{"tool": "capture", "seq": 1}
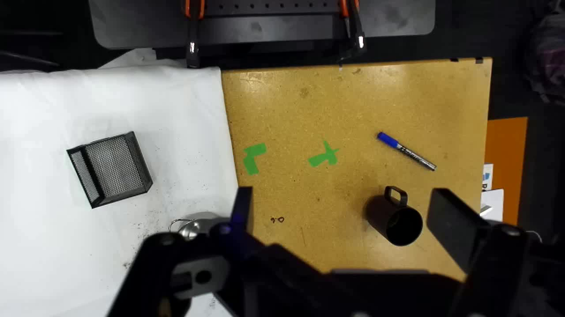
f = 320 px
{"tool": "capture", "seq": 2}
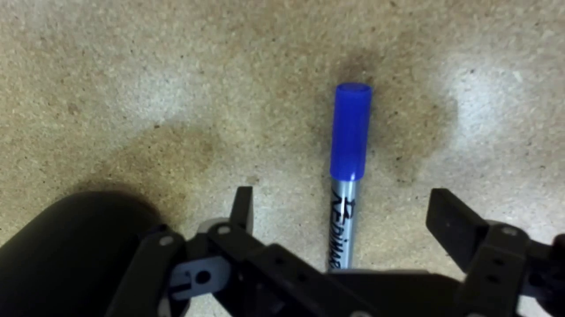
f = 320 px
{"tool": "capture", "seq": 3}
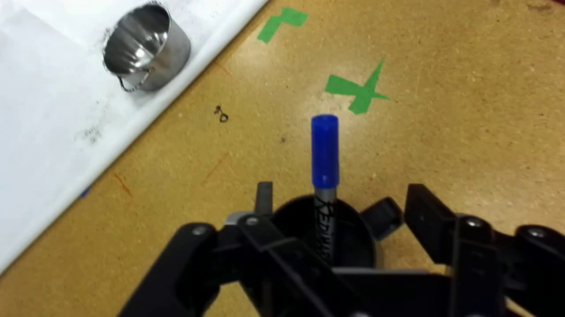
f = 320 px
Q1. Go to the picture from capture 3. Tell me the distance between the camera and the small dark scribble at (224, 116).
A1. About 16.3 inches.

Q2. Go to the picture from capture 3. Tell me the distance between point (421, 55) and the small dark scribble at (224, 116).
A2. About 9.4 inches.

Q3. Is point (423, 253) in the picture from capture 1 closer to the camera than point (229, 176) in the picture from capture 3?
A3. No.

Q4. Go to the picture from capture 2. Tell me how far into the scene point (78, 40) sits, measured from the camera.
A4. About 6.1 inches.

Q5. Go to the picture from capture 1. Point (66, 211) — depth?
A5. About 24.4 inches.

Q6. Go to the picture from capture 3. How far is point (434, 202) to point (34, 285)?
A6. About 20.6 inches.

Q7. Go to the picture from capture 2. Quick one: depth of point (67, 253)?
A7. About 5.9 inches.

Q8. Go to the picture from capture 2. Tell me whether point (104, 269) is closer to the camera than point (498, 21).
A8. No.

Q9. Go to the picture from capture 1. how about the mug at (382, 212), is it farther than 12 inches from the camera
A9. Yes.

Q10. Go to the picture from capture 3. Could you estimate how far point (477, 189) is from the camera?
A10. About 11.3 inches.

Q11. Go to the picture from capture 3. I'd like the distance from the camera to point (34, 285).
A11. About 17.3 inches.

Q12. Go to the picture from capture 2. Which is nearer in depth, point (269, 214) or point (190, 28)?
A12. Point (190, 28).

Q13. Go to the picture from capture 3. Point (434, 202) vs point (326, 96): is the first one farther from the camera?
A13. No.

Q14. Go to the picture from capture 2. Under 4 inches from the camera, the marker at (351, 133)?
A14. No.

